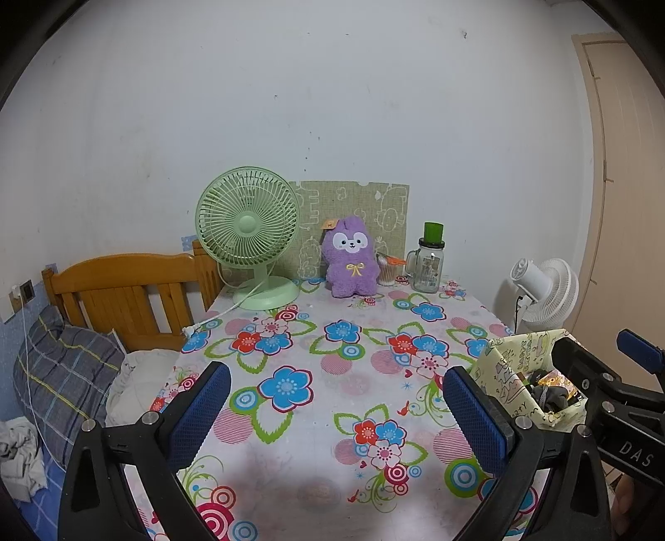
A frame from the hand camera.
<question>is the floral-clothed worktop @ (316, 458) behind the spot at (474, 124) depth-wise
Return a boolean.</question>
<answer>false</answer>
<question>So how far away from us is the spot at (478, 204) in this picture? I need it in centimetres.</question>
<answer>72.5 centimetres</answer>
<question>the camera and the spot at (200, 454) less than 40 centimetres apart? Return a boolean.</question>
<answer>true</answer>
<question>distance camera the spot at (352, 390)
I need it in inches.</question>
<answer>14.2 inches</answer>
